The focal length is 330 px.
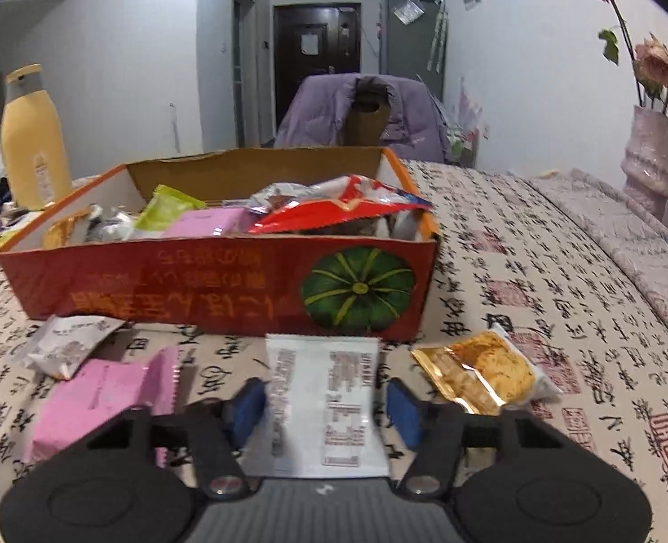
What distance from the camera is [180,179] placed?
14.40 inches

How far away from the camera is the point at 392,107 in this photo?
1.005 metres

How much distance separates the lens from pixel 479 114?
169.3cm

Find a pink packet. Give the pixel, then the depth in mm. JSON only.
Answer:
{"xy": [100, 401], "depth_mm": 124}

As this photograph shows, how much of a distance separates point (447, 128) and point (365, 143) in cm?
103.3

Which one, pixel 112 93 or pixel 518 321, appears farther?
pixel 112 93

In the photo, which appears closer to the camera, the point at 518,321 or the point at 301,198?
the point at 301,198

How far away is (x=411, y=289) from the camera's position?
17.1 centimetres

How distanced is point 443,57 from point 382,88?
2.017 meters

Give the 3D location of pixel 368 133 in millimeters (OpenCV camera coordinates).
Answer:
(118, -476, 1080)

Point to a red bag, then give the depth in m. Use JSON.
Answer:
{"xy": [343, 209], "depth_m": 0.175}

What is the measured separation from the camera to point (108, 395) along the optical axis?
0.419 ft

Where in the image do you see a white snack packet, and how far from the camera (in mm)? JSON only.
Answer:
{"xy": [325, 396], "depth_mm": 132}

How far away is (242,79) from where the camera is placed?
10.599 ft

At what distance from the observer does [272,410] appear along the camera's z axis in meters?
0.128

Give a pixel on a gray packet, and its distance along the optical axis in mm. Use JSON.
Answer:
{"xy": [68, 342], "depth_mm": 159}

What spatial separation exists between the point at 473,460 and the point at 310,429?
0.241ft

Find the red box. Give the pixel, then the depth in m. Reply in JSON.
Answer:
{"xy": [217, 285], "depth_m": 0.173}

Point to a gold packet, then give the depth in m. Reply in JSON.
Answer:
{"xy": [485, 374], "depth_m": 0.141}

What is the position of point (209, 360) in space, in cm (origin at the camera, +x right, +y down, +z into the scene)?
(-7.2, 5.1, 18.0)

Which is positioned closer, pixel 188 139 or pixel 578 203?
pixel 578 203

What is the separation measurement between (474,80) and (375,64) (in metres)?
2.721

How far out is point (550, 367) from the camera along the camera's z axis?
175 millimetres
